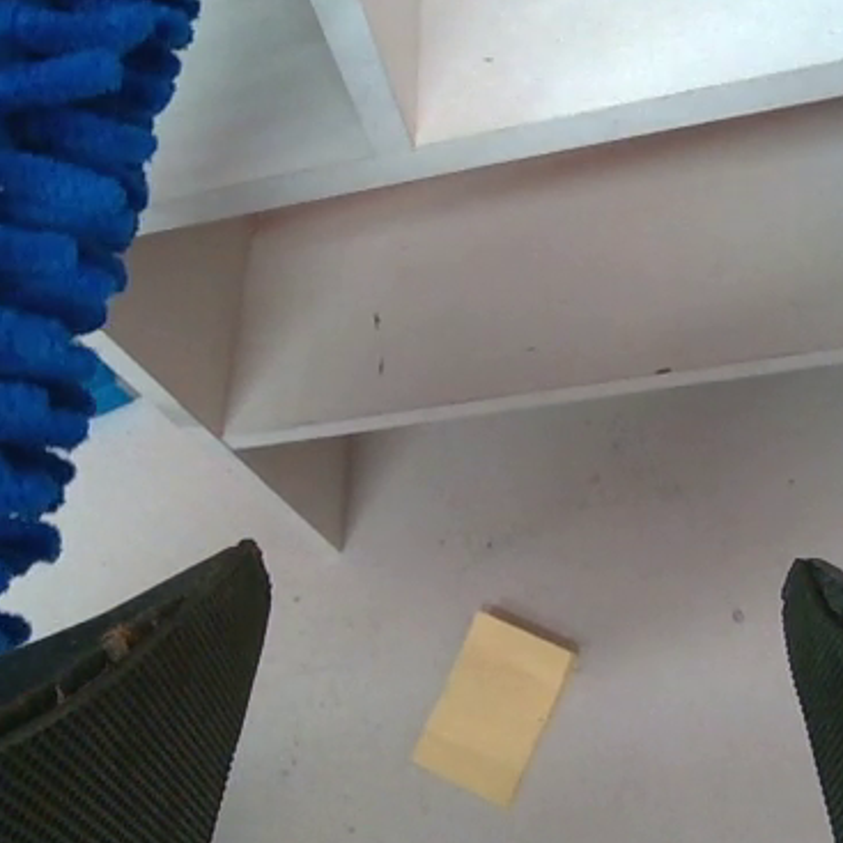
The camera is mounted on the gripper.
Q: how far do the fingers have to go forward to get to the yellow notepad
(1) 11.3 cm
(2) 16.9 cm
(3) 25.3 cm
(4) 37.9 cm
A: 1
Q: Which side would I find the yellow notepad on relative to my fingers, left or right?
(1) left
(2) right
A: 1
